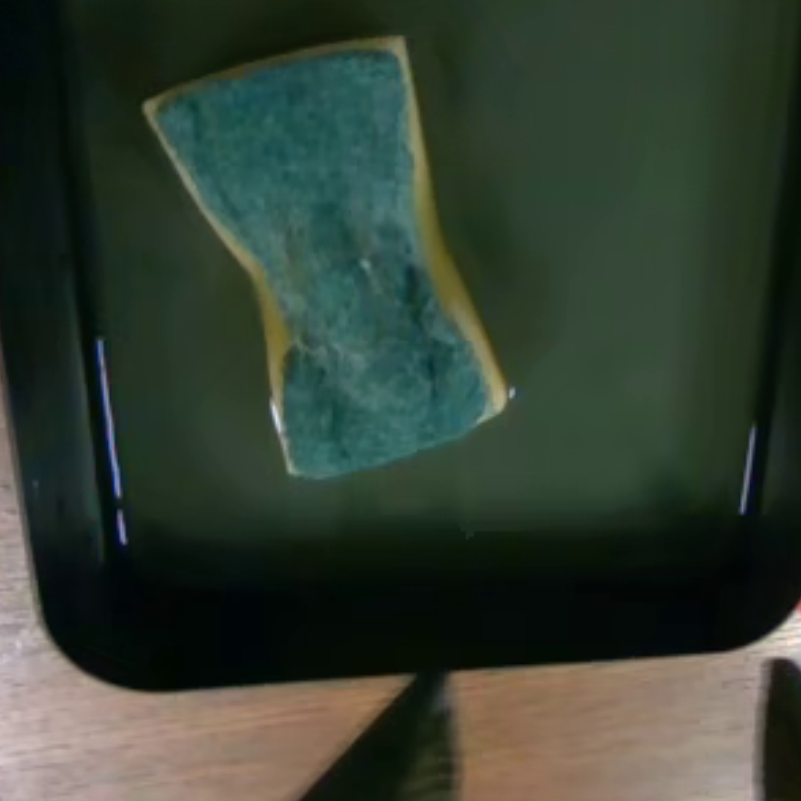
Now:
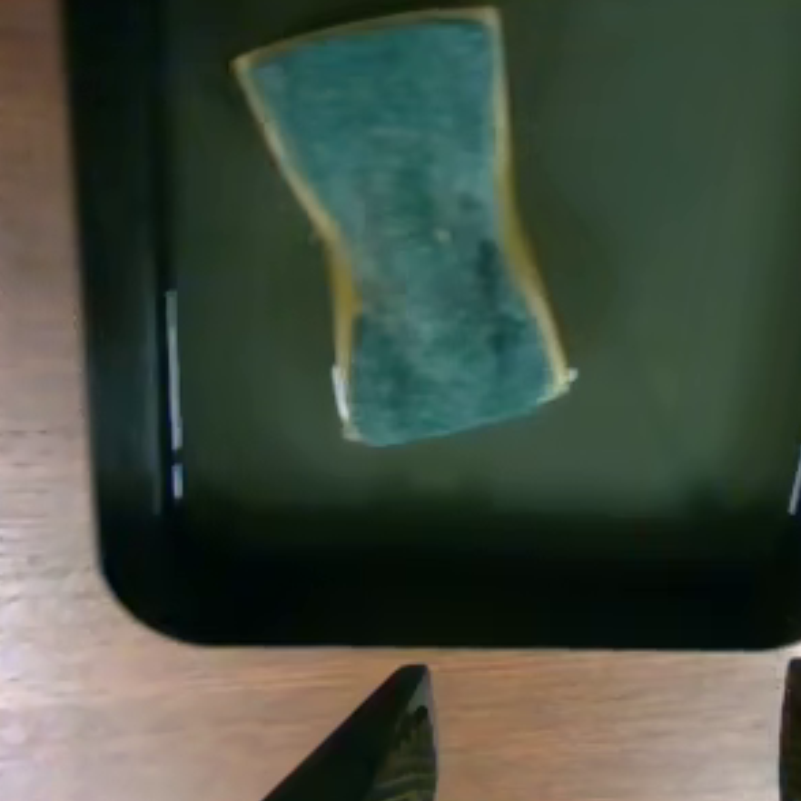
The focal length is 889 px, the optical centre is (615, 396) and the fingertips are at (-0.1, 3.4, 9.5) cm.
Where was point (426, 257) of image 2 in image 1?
[351, 288]
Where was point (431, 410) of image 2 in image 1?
[370, 439]
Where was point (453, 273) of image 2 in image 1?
[379, 302]
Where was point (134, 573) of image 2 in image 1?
[78, 625]
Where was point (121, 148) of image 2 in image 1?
[31, 201]
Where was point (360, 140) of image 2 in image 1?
[274, 176]
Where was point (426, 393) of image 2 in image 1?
[363, 423]
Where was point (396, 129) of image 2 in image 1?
[309, 163]
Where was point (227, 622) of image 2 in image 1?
[181, 667]
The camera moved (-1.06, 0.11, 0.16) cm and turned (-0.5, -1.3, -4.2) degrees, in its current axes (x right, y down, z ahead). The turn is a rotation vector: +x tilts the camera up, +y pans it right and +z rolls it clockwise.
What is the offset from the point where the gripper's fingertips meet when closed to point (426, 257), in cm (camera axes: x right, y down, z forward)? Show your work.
Same point in image 1: (351, 288)
Lens distortion: small
With the camera's turn undone = (351, 288) rotated by (0.5, 1.3, 4.2) degrees = (381, 263)
Shift in x = 381 - 426 = -45 px
Pixels from centre = 381 - 615 = -234 px
Depth = (focal length * move right - pixels from centre * move ahead) / shift = (889 * (-1.06) - (-234) * 0.16) / (-45) = (-942.34 - (-37.44)) / (-45) = -904.9 / (-45) = 20.1 cm
Right of the camera = (x - centre x) * depth / focal length = (426 - 615) * 20.1 / 889 = -4.3 cm
Down from the camera = (y - centre y) * depth / focal length = (257 - 396) * 20.1 / 889 = -3.1 cm
From the fingertips = (right, down, depth) - fingertips = (-4.3, -3.1, 20.1) - (-0.1, 3.4, 9.5) = (-4.2, -6.5, 10.6) cm
Between the fingers? no
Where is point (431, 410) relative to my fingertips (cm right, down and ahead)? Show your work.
Same point in image 1: (370, 439)
Lens distortion: small
With the camera's turn undone = (370, 439) rotated by (0.5, 1.3, 4.2) degrees = (389, 414)
Shift in x = 389 - 431 = -42 px
Pixels from centre = 389 - 615 = -226 px
Depth = (focal length * move right - pixels from centre * move ahead) / shift = (889 * (-1.06) - (-226) * 0.16) / (-42) = (-942.34 - (-36.16)) / (-42) = -906.18 / (-42) = 21.6 cm
Right of the camera = (x - centre x) * depth / focal length = (431 - 615) * 21.6 / 889 = -4.5 cm
Down from the camera = (y - centre y) * depth / focal length = (410 - 396) * 21.6 / 889 = 0.3 cm
From the fingertips = (right, down, depth) - fingertips = (-4.5, 0.3, 21.6) - (-0.1, 3.4, 9.5) = (-4.4, -3.1, 12.1) cm
Between the fingers? no
